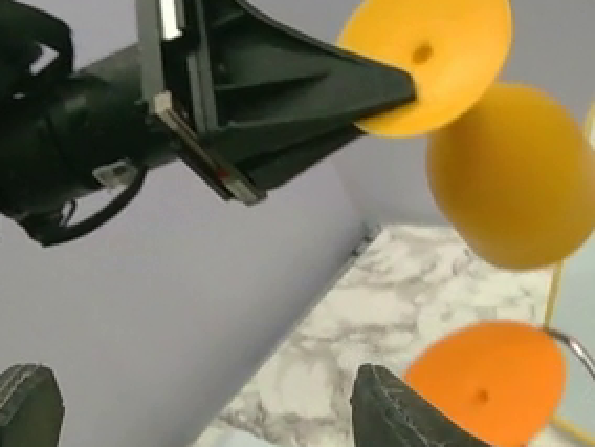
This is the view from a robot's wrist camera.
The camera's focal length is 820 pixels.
Guess how far the spot at (478, 137) is from the lens.
(A) 88 millimeters
(B) 372 millimeters
(C) 181 millimeters
(D) 43 millimeters
(B)

Distance to the spot at (103, 34) exceeds distance to the spot at (537, 366) by how much?
(A) 280 millimeters
(B) 561 millimeters
(B)

Who's farther from the camera here, the spot at (24, 13) or the spot at (86, 441)?
(A) the spot at (86, 441)
(B) the spot at (24, 13)
(A)

What's the camera's distance to the spot at (457, 34)?
(A) 326 millimeters
(B) 491 millimeters
(A)

